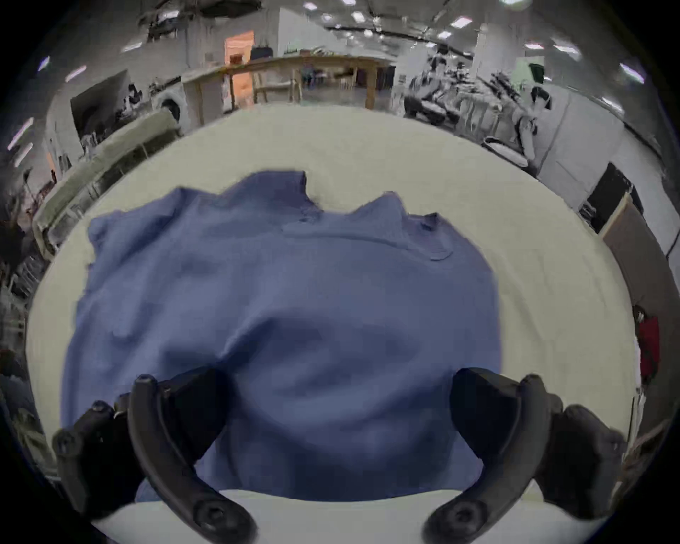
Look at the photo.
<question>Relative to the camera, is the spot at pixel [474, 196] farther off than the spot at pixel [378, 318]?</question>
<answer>yes</answer>
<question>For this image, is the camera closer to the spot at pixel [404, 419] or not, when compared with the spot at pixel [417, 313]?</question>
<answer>yes</answer>
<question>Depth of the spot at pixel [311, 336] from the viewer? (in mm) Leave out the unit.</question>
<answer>119</answer>
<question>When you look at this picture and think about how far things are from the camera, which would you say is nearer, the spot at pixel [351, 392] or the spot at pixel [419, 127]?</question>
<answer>spot at pixel [351, 392]</answer>
